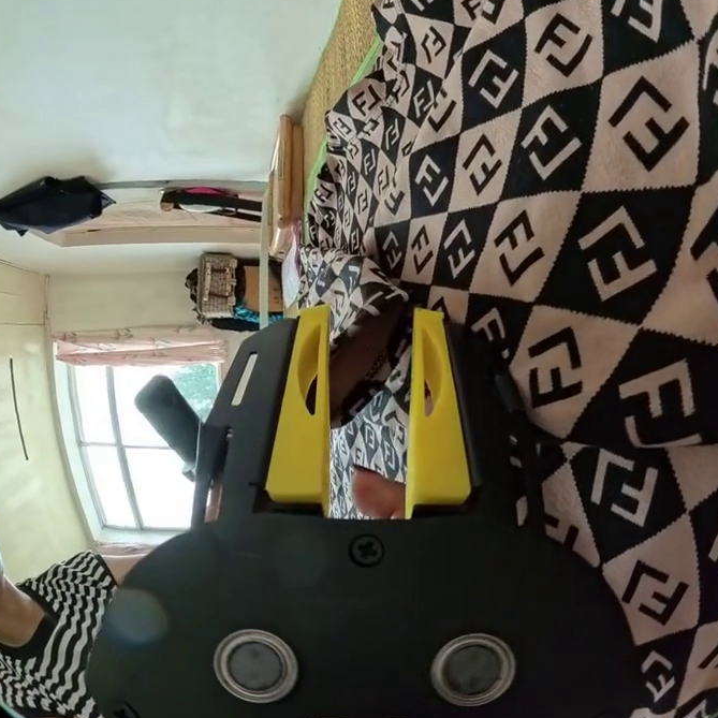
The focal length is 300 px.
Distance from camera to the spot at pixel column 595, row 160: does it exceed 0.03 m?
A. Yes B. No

A

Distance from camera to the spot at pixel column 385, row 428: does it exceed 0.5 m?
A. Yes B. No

B

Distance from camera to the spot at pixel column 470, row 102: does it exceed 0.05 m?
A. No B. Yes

B

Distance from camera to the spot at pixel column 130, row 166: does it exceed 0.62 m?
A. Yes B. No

A

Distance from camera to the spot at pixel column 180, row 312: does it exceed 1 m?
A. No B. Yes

B

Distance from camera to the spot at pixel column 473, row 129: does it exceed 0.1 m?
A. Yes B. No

A

